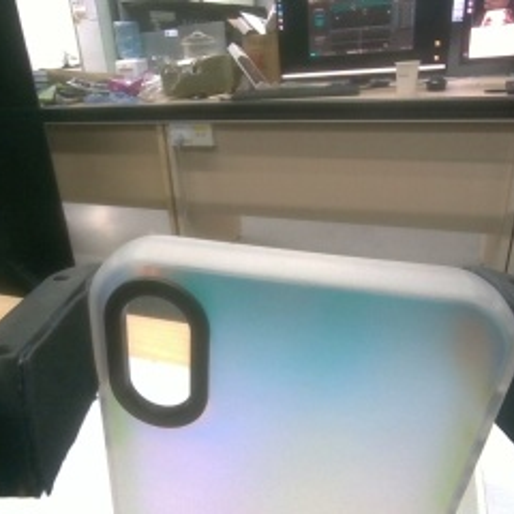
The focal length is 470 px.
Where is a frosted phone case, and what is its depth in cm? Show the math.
Pixel: (356, 350)
Endpoints: (99, 374), (512, 374)
Apparent size = 512 - 99 = 413 px
Actual size ≈ 7.2 cm
Depth = focal length · actual size / apparent size = 470 · 7.2 / 413 = 8.2 cm
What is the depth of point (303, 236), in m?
2.256
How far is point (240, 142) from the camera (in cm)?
163.9
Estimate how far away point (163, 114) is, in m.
1.582
